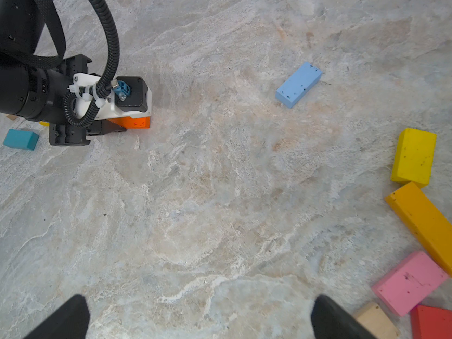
**Question:** Vertical offset of the light-blue brick @ (304, 78) w.r.t. gripper axis, gripper frame.
**Answer:** up 5.8 centimetres

**Question:** Is the separation between the pink brick @ (411, 281) and the tool tip below 12 centimetres? Return a boolean.
**Answer:** false

**Question:** The light-blue brick @ (304, 78) is how far from the camera?
**Answer:** 32.7 centimetres

**Question:** I need to center on the light-blue brick @ (304, 78). Shift left or right?
**Answer:** right

